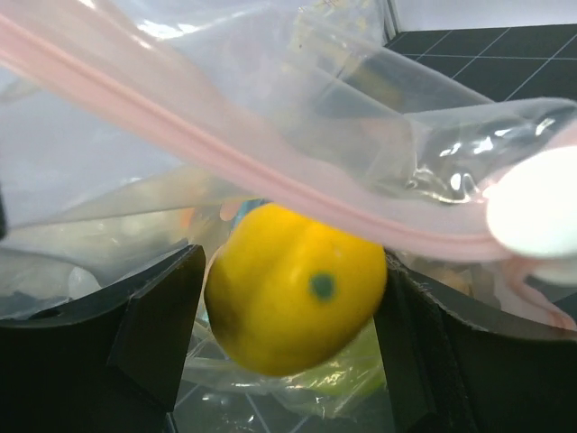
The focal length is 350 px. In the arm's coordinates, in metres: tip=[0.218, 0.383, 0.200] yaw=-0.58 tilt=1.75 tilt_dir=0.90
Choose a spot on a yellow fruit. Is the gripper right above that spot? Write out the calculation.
Yellow fruit: at (295, 286)
Going straight down, the gripper lands at: (283, 258)
Error right in the image ~ 0.016 m
Error up in the image ~ -0.036 m
Image right, in the arm's axes = (cos(yaw), sin(yaw)) = (cos(-0.58), sin(-0.58)) = (0.836, -0.548)
Image up, in the arm's axes = (-sin(yaw), cos(yaw)) = (0.548, 0.836)
Move = error right * image right + error up * image up = 0.016 * (0.836, -0.548) + (-0.036) * (0.548, 0.836) = (-0.006, -0.039) m
New position = tip + move = (0.218, 0.383) + (-0.006, -0.039) = (0.212, 0.344) m
Length of the move = sqrt((-0.006)**2 + (-0.039)**2) = 0.039 m
Lined up (within 0.02 m)? 0.039 >= 0.02, so no
